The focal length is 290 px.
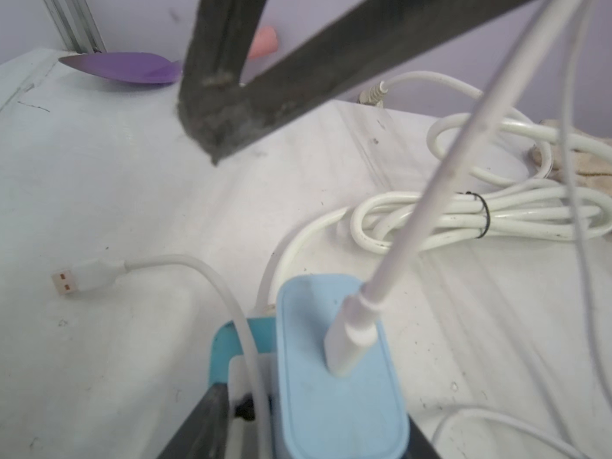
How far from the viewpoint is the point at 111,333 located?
145 mm

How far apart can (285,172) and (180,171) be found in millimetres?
79

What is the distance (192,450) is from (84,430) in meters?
0.10

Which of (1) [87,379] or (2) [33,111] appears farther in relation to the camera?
(2) [33,111]

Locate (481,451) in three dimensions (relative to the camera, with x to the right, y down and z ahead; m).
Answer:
(0.074, 0.088, 0.122)

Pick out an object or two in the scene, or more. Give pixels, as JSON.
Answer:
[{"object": "power strip", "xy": [221, 344]}]

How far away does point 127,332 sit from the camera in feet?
0.48

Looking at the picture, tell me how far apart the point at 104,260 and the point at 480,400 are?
210 mm

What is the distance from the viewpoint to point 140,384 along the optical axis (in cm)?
13.1

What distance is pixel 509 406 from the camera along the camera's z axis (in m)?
0.13

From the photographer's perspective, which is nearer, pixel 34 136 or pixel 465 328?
pixel 465 328

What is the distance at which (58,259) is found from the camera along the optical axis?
0.17 m

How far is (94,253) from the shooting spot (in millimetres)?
174

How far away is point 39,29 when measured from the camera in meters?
0.36

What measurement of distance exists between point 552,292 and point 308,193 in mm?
163

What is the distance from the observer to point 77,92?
28.6 centimetres

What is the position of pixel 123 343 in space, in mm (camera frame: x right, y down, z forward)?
(-89, 52, 142)

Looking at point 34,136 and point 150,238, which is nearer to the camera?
point 150,238
